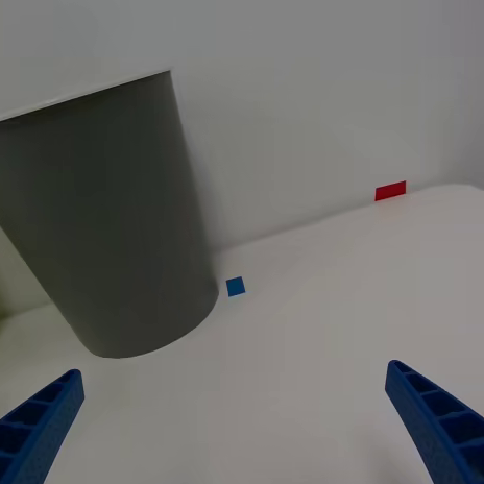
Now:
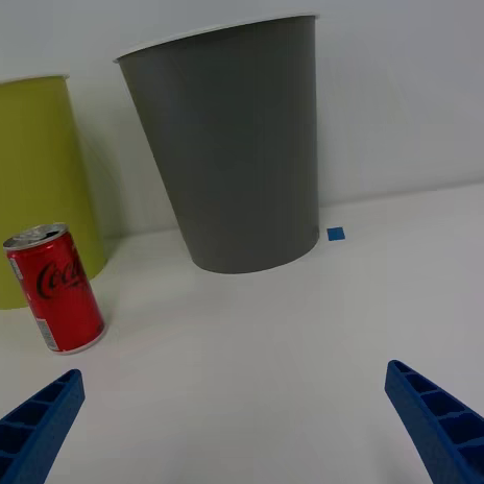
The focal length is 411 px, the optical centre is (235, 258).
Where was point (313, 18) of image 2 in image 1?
[167, 73]
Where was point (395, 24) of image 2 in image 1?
[259, 60]
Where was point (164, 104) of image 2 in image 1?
[6, 190]
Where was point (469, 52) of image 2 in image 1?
[334, 82]
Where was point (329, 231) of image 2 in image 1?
[227, 283]
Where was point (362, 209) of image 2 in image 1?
[259, 248]
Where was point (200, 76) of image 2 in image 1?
[42, 156]
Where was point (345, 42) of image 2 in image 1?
[211, 82]
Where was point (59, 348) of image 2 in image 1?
out of view
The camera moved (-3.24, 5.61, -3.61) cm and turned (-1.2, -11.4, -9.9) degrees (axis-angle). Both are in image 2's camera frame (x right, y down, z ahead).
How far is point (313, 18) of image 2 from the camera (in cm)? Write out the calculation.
Match in image 1: (167, 73)
Lens distortion: small
With the camera's turn undone = (167, 73) rotated by (1.2, 11.4, 9.9) degrees = (282, 62)
Parallax in y = 62 - 18 = 44 px
Pixels from centre = 62 - 258 = -196 px
Depth = (focal length * move down - pixels from centre * move ahead) / parallax = (411 * 5.61 - (-196) * (-3.61)) / 44 = (2305.71 - 707.56) / 44 = 1598.15 / 44 = 36.3 cm
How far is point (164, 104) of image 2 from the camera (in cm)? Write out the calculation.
Match in image 1: (6, 190)
Lens distortion: small
With the camera's turn undone = (6, 190) rotated by (1.2, 11.4, 9.9) degrees = (117, 158)
Parallax in y = 158 - 104 = 54 px
Pixels from centre = 158 - 258 = -100 px
Depth = (focal length * move down - pixels from centre * move ahead) / parallax = (411 * 5.61 - (-100) * (-3.61)) / 54 = (2305.71 - 361) / 54 = 1944.71 / 54 = 36.0 cm
